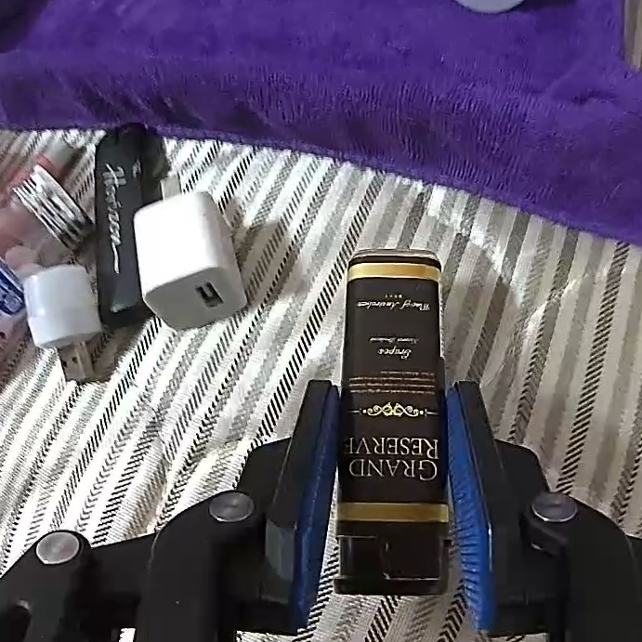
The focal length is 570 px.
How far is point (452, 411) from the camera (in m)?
0.11
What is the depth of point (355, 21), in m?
0.22
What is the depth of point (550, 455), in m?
0.14
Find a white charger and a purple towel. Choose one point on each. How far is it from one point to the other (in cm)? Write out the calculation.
White charger: at (182, 238), depth ≈ 15.0 cm
Purple towel: at (290, 12), depth ≈ 22.9 cm
Offset in the image plane ≈ 10.0 cm
Depth offset = 22.9 − 15.0 = 7.9 cm
Distance = √(offset in the image plane² + depth offset²) = √(10.0² + 7.9²) = 12.7 cm
